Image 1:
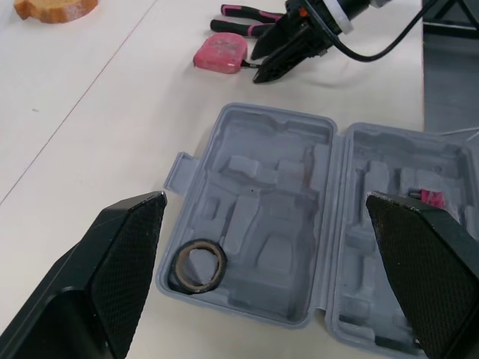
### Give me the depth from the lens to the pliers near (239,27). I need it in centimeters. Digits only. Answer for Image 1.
39.2

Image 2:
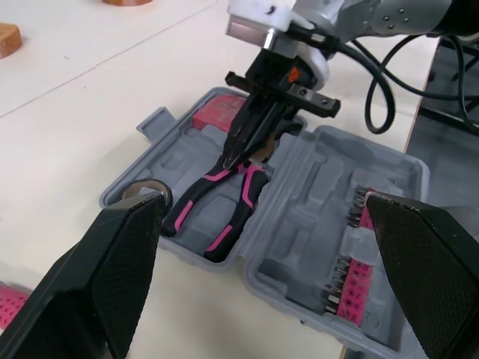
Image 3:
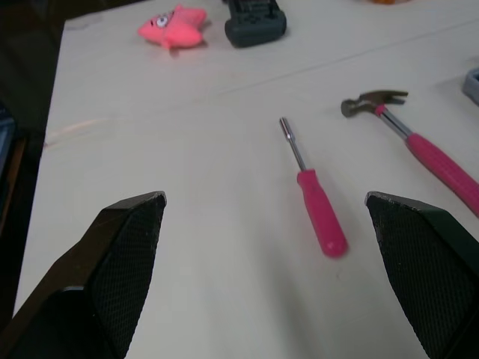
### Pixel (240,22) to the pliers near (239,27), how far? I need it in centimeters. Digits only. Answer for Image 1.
2.9

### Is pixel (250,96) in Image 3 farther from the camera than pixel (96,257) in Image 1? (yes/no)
yes

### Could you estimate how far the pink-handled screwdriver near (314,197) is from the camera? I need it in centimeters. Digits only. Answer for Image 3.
24.5

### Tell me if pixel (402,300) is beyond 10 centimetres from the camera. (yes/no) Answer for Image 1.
no

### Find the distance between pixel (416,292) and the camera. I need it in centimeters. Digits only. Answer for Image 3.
7.4

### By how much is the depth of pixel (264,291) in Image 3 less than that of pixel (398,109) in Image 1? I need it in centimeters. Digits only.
10.0

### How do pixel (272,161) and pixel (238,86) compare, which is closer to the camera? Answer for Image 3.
pixel (272,161)

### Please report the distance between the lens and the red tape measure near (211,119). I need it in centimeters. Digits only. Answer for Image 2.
30.9

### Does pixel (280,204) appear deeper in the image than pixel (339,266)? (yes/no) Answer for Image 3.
yes

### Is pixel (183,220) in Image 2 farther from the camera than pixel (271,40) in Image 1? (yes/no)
no

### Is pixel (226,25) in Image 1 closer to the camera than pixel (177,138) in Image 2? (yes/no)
no

